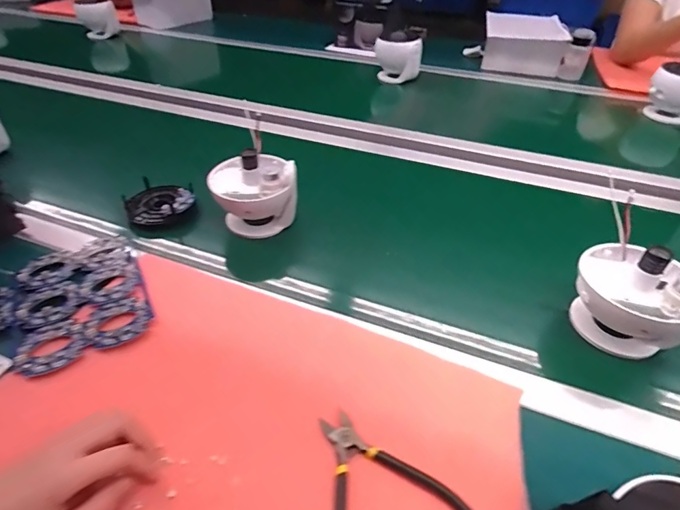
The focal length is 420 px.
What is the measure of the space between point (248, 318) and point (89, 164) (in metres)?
0.846

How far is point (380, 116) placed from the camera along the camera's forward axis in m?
1.037

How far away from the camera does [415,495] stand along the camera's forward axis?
0.337 metres

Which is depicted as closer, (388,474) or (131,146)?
(388,474)

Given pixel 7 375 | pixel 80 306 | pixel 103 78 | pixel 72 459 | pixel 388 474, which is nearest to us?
pixel 72 459

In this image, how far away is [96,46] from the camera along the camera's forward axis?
1313mm

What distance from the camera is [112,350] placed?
1.402 ft

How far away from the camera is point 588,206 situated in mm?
675

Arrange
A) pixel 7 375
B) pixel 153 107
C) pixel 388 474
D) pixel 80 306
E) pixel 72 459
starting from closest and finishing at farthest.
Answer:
pixel 72 459 < pixel 388 474 < pixel 7 375 < pixel 80 306 < pixel 153 107

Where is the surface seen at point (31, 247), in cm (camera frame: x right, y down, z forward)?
(-42.5, -1.0, 57.2)

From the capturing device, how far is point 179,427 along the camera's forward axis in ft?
1.221

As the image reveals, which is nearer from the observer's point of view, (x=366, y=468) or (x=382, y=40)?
(x=366, y=468)

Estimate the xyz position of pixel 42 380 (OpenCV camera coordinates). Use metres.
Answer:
(-0.288, 0.122, 0.403)

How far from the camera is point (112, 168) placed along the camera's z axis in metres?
1.086

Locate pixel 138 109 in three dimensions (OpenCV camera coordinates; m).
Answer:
(-0.452, -0.326, 0.933)

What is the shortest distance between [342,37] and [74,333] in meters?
1.172

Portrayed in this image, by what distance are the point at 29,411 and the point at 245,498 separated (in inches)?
8.47

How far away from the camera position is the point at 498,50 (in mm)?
1151

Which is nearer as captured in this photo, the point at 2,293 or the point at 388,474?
the point at 388,474

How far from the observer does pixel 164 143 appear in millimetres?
1046

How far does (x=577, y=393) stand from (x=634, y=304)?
0.107 meters

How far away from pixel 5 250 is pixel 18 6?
58.53 inches

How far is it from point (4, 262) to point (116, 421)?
14.05 inches
